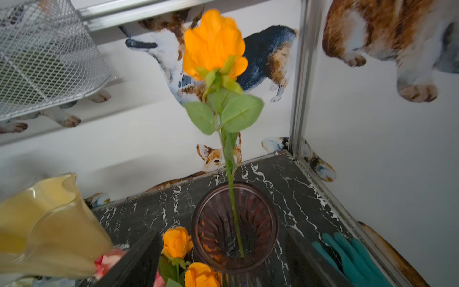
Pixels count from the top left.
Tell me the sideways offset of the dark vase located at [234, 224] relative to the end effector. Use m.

0.011 meters to the right

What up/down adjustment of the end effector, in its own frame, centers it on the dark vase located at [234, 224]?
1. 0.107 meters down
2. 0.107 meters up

1

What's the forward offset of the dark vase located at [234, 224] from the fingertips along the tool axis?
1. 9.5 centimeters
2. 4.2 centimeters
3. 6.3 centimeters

1

